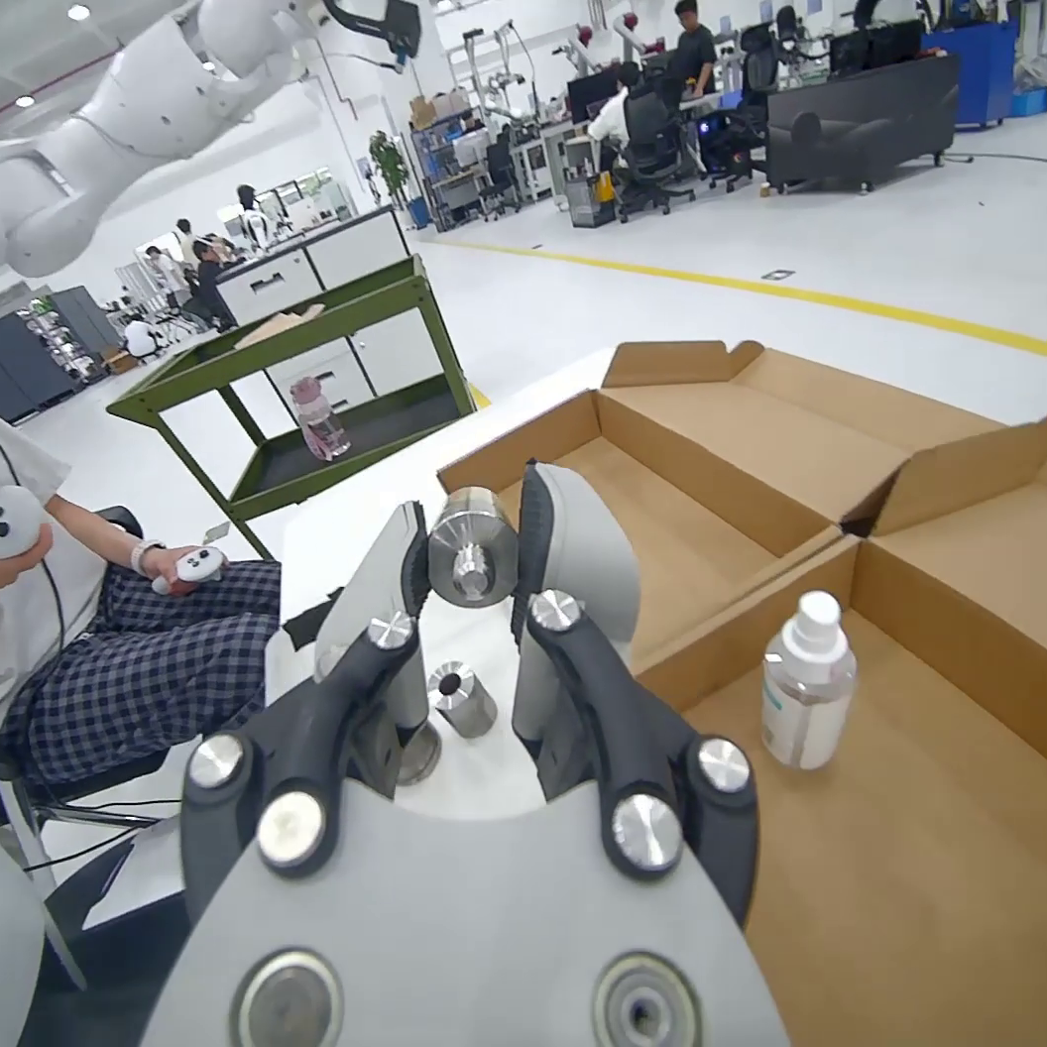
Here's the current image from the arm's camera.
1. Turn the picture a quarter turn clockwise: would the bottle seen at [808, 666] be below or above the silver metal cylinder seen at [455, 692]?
below
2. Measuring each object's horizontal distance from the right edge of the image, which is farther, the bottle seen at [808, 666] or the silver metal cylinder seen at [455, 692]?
the silver metal cylinder
